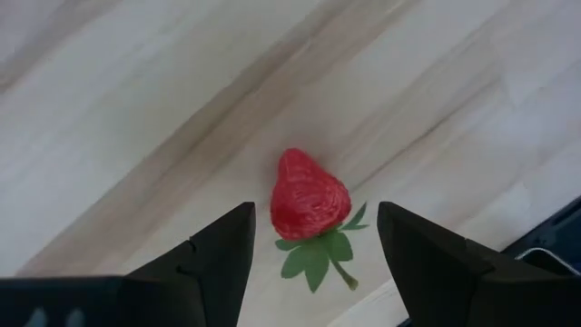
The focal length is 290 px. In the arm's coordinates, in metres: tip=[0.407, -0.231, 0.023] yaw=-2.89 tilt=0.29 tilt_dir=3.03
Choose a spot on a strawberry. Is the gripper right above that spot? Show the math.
Strawberry: at (309, 200)
Going straight down, the gripper lands at: (320, 217)
Offset right in the image: about -0.004 m
Offset up in the image: about 0.008 m
Image right, in the arm's axes = (cos(yaw), sin(yaw)) = (cos(-2.89), sin(-2.89)) = (-0.969, -0.249)
Image up, in the arm's axes = (-sin(yaw), cos(yaw)) = (0.249, -0.969)
Move = offset right * image right + offset up * image up = -0.004 * (-0.969, -0.249) + 0.008 * (0.249, -0.969) = (0.006, -0.007) m
Target = tip + move = (0.407, -0.231) + (0.006, -0.007) = (0.413, -0.238) m
Length of the move = sqrt(0.006^2 + (-0.007)^2) = 0.009 m
Lined up (within 0.02 m)? 0.009 < 0.02, so yes
